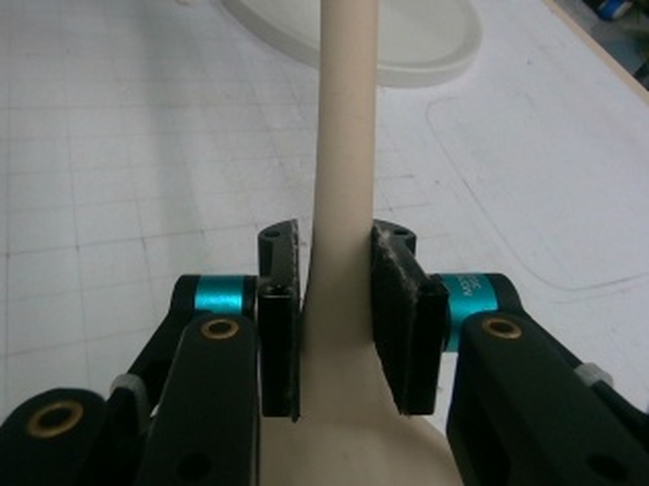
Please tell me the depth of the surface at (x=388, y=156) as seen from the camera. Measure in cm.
24.6 centimetres
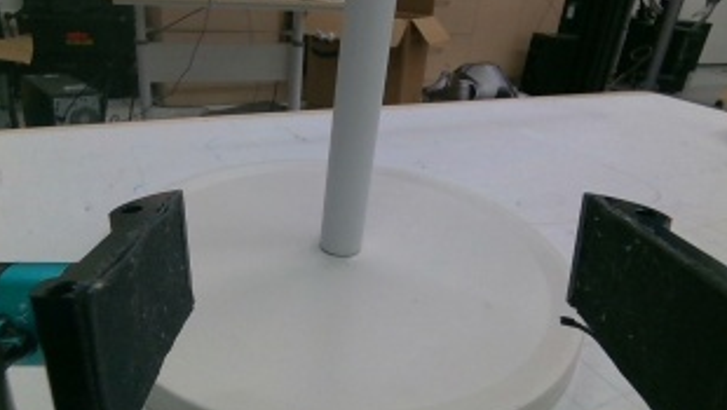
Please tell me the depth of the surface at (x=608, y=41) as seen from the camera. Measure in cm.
141.8 centimetres
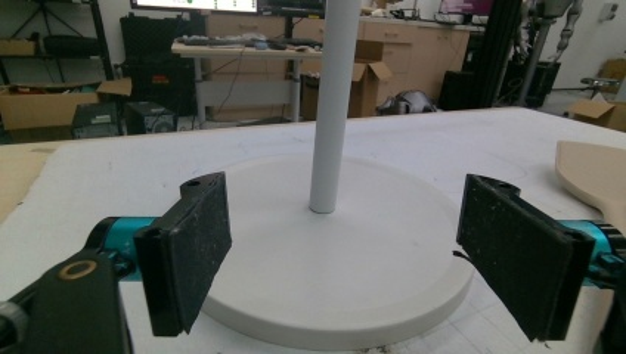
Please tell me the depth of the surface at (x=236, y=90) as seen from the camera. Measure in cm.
196.1 centimetres
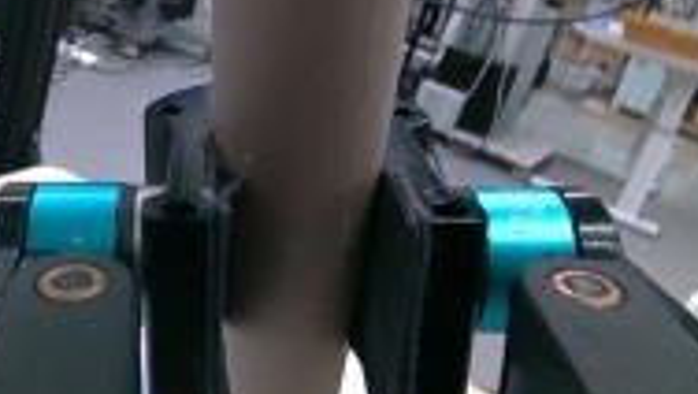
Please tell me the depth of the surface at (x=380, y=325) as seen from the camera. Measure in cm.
9.4 centimetres
